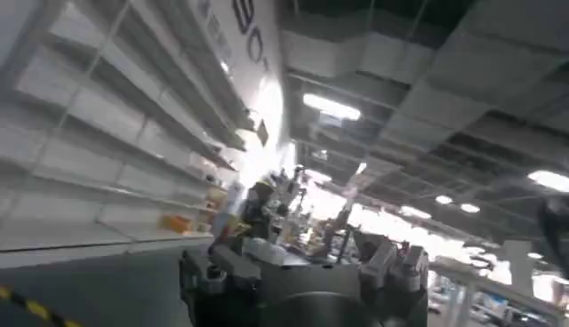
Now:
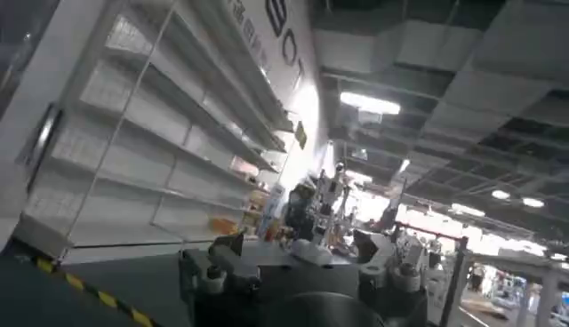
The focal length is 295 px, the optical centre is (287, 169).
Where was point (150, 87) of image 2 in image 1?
[101, 80]
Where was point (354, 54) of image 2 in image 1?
[318, 58]
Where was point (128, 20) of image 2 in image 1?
[77, 7]
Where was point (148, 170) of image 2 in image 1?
[95, 166]
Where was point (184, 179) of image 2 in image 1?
[136, 176]
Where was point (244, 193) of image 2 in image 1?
[200, 191]
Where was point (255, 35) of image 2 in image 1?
[220, 32]
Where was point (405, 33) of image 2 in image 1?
[368, 43]
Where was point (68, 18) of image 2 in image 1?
out of view
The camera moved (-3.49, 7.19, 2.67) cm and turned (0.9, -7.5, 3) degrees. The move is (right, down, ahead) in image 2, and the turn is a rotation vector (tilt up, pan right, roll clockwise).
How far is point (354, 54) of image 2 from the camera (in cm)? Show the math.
In image 1: (318, 58)
Lens distortion: small
With the camera's turn undone = (318, 58) rotated by (-0.9, 7.5, -3) degrees = (352, 58)
Disparity in y = 58 - 54 = 4 px, too small to triangulate
Depth ≈ 531.9 cm
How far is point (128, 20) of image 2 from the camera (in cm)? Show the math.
In image 1: (77, 7)
Lens distortion: small
With the camera's turn undone = (77, 7) rotated by (-0.9, 7.5, -3) degrees = (125, 35)
Disparity in y = 35 - 20 = 15 px
Pixels from centre = 35 - 169 = -134 px
Depth = (focal length * move down - pixels from centre * move ahead) / disparity = (295 * 7.19 - (-134) * 2.67) / 15 = (2121.05 - (-357.78)) / 15 = 2478.83 / 15 = 165.3 cm
